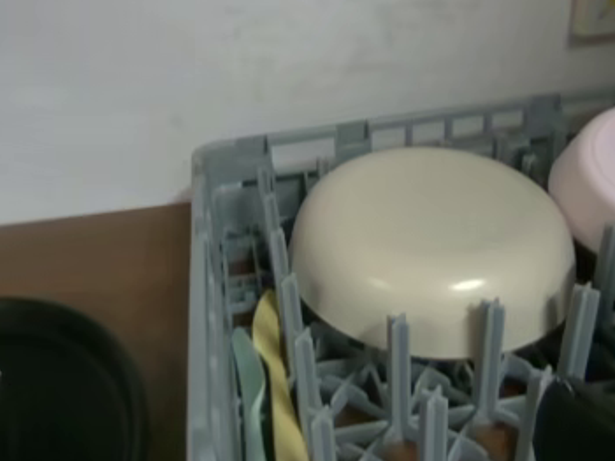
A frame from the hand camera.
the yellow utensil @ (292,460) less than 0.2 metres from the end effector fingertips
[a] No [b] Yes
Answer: a
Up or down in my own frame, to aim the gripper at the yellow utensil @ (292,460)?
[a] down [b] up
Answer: a
